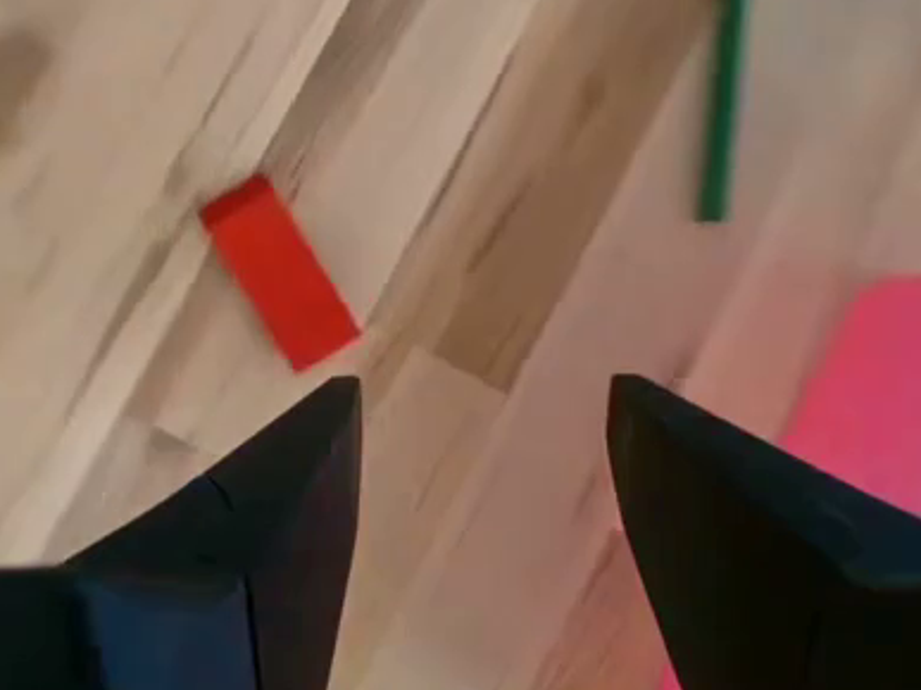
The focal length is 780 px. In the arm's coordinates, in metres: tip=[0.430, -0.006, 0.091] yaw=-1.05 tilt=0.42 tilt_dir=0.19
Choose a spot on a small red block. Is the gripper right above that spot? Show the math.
Small red block: pixel (279, 272)
Going straight down, the gripper lands at: (409, 360)
Offset right in the image ≈ -0.034 m
Offset up in the image ≈ 0.023 m
Image right, in the arm's axes = (cos(yaw), sin(yaw)) = (cos(-1.05), sin(-1.05)) = (0.498, -0.867)
Image up, in the arm's axes = (-sin(yaw), cos(yaw)) = (0.867, 0.498)
Move = offset right × image right + offset up × image up = -0.034 × (0.498, -0.867) + 0.023 × (0.867, 0.498) = (0.003, 0.041) m
Goal = tip + move = (0.430, -0.006) + (0.003, 0.041) = (0.433, 0.035) m
Distance to move = √(0.003² + 0.041²) = 0.041 m
Lined up (within 0.02 m)? 0.041 ≥ 0.02, so no
